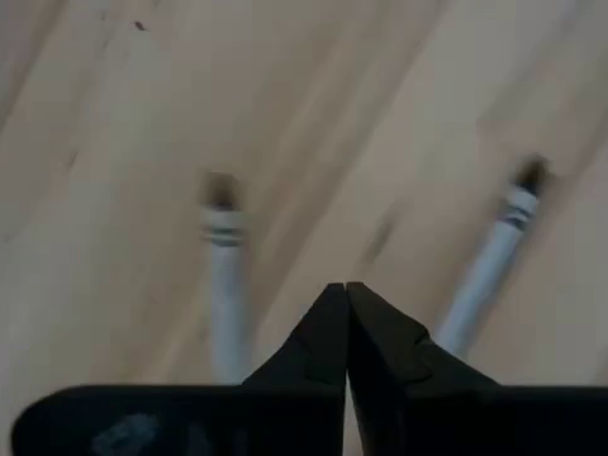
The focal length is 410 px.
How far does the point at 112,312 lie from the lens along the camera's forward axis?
0.488 feet

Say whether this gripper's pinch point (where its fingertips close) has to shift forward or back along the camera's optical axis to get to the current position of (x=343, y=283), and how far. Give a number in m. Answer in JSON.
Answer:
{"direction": "forward", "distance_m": 0.035}

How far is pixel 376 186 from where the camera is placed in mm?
142

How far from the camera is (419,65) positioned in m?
0.14

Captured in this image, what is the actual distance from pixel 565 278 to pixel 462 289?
3.7cm

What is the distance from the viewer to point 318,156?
142 millimetres

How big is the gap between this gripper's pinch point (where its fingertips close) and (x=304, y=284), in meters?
0.04

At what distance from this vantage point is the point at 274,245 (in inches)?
5.70

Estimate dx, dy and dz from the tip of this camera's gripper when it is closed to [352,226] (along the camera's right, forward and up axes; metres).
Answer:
(0.004, 0.034, 0.021)

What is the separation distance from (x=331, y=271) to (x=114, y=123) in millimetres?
91

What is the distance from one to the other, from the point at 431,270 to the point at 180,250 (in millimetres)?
89

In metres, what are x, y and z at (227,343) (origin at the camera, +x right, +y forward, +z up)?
(-0.027, 0.148, -0.042)

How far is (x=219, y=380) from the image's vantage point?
149mm

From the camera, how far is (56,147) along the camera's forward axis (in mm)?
146

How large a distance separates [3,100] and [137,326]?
0.301 ft

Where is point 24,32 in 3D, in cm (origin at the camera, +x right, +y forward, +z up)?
(-9.6, 14.3, 6.7)

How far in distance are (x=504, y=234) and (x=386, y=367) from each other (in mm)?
95

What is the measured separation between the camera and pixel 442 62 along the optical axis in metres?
0.14

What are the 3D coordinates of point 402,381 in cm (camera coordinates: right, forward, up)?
(1.5, 6.1, -2.3)

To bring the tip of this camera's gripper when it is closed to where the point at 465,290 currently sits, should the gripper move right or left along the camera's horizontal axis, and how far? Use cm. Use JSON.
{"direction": "right", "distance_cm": 4.4}

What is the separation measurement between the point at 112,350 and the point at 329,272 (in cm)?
8.4

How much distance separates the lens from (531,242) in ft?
0.46
